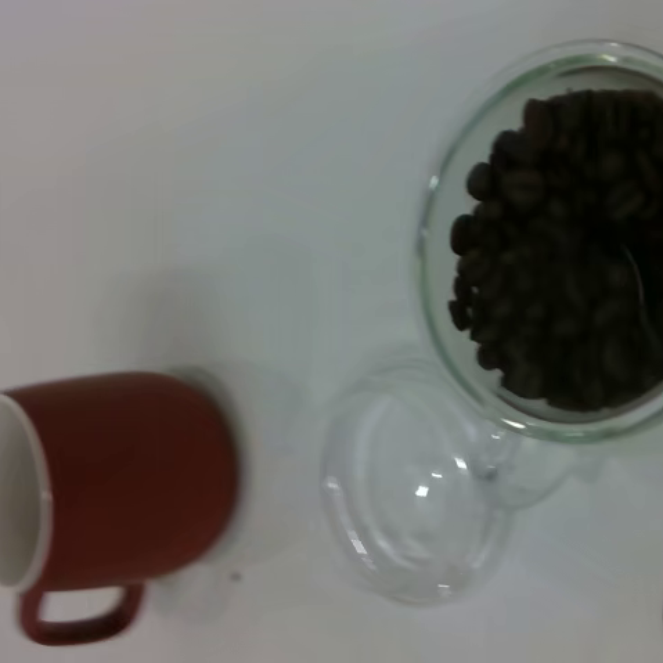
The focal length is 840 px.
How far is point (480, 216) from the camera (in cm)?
20.6
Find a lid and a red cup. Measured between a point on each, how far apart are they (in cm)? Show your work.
Lid: pixel (417, 528), depth ≈ 32.1 cm
Red cup: pixel (118, 462), depth ≈ 33.8 cm
Offset across the image ≈ 12.2 cm
Depth offset = 33.8 - 32.1 = 1.7 cm
Straight-line distance = √(offset across the image² + depth offset²) = √(12.2² + 1.7²) = 12.3 cm
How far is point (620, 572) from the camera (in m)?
0.27
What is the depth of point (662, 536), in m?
0.26
